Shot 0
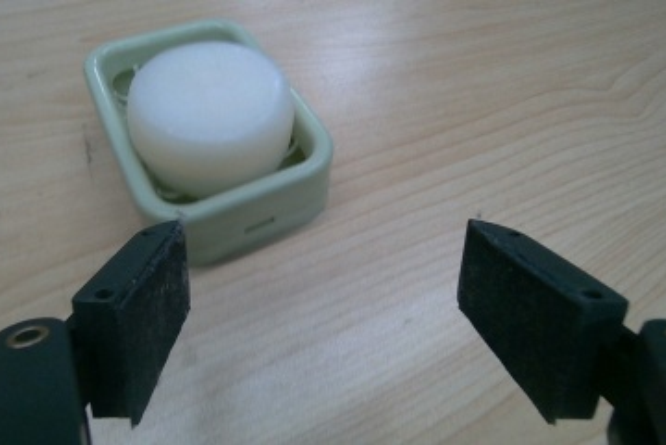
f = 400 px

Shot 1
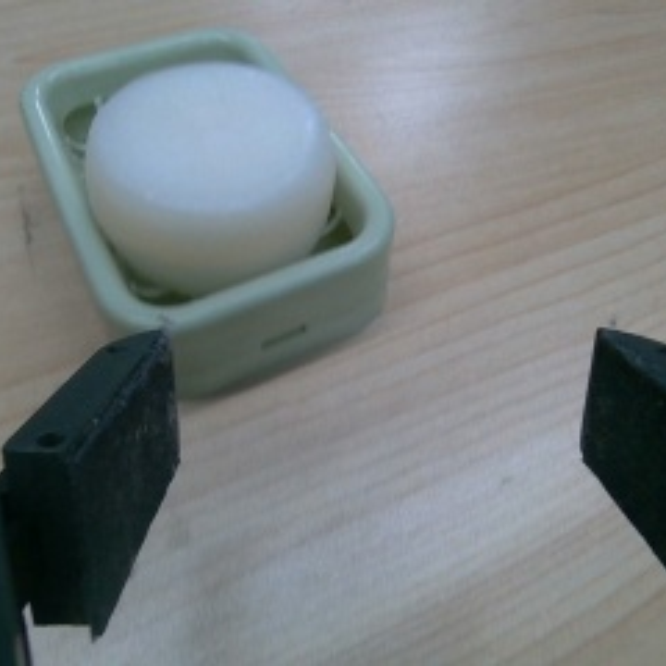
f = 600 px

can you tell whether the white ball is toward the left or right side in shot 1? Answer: Left.
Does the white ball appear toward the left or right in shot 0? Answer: Left.
